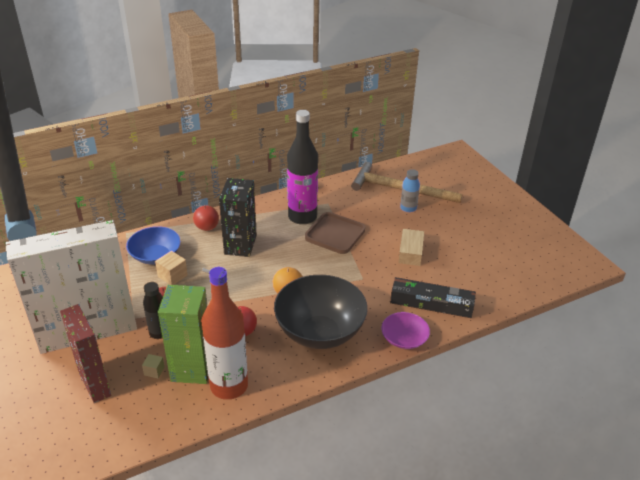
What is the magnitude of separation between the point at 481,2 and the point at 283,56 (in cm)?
151.8

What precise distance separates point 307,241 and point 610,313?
165.6cm

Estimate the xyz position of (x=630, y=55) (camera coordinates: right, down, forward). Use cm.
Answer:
(195.0, -115.8, 447.1)

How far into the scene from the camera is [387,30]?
16.349 ft

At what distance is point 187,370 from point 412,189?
759mm

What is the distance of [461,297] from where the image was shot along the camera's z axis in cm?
156.7

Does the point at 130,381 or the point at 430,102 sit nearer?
the point at 130,381

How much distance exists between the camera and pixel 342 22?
199.89 inches

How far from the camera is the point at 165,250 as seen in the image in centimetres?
172.7

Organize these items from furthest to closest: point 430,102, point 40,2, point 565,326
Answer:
point 430,102 > point 40,2 > point 565,326

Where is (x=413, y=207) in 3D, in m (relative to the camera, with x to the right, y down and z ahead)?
(0.244, -0.085, 1.862)

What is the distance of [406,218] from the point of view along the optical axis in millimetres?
1848

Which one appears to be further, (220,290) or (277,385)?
(277,385)

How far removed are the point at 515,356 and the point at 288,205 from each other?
1305 mm

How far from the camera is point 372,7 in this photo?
530.2cm

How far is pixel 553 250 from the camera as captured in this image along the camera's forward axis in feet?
5.77

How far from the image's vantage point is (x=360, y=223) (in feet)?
5.93
